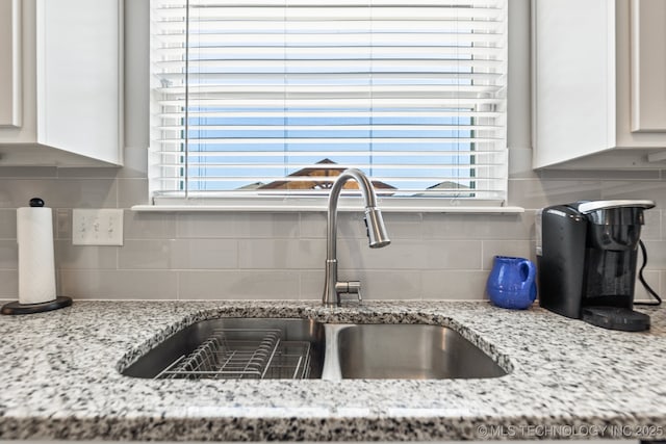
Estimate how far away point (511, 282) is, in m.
1.059
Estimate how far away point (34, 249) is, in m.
1.015
